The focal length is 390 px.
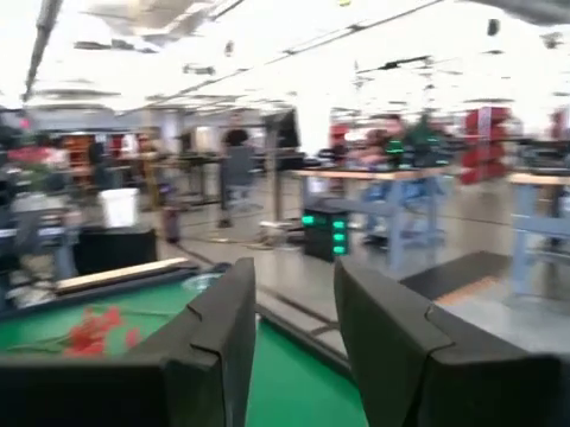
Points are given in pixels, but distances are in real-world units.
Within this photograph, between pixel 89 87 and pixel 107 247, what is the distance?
2823 mm

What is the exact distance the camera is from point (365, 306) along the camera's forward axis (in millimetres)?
82

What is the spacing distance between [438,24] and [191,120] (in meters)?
3.086

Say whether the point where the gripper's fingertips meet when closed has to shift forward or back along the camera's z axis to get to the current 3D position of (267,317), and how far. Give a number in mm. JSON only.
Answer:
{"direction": "forward", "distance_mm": 480}

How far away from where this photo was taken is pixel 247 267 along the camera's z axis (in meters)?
0.096

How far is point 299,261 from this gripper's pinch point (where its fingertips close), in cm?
348.0

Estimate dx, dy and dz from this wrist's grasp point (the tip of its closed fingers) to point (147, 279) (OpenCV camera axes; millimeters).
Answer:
(-288, 120, 675)

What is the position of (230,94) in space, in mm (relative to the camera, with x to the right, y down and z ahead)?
(-721, -1578, 5046)

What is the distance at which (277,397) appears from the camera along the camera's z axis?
0.416 m

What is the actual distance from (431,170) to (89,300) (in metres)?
3.261

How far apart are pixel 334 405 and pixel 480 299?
259.1 cm

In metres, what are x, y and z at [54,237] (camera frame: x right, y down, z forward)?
(-0.350, 0.037, 0.555)

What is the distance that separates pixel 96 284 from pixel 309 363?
487mm

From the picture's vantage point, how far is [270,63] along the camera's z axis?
496.0 centimetres

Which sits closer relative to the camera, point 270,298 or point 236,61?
point 270,298

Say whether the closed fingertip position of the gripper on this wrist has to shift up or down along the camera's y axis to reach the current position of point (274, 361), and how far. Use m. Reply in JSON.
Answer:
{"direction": "down", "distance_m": 0.170}

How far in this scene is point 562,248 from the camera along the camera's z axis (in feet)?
8.916

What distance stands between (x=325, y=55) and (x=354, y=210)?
7.192 ft

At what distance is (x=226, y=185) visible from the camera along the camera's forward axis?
508.7 cm

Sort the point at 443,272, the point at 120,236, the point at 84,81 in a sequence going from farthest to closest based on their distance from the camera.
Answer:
the point at 84,81, the point at 443,272, the point at 120,236

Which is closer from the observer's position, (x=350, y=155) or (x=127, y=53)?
(x=350, y=155)

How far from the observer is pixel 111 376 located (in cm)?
3.3

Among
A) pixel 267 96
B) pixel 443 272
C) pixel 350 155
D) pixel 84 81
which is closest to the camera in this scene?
pixel 443 272

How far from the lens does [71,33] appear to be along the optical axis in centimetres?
411.3

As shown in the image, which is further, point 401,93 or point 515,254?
point 401,93

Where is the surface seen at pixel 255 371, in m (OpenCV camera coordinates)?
(-0.036, 0.192, 0.467)

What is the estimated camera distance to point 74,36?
4142 mm
